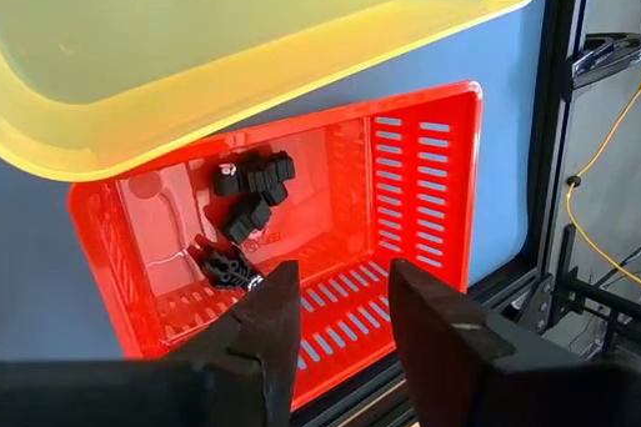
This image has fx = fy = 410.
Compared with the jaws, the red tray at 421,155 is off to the right.
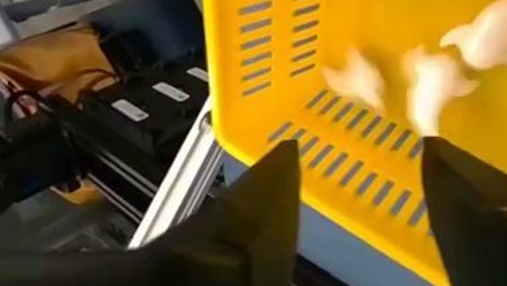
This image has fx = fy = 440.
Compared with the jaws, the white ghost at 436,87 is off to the right.
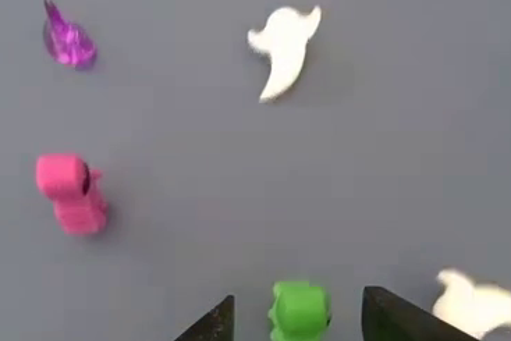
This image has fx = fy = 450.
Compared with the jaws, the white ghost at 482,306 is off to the right.
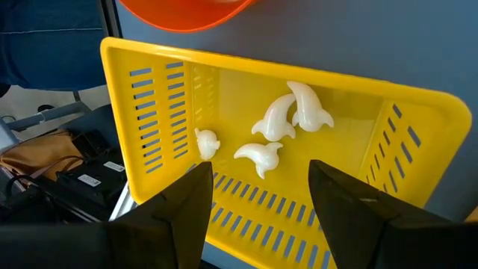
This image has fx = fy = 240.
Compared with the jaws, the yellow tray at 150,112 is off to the left.
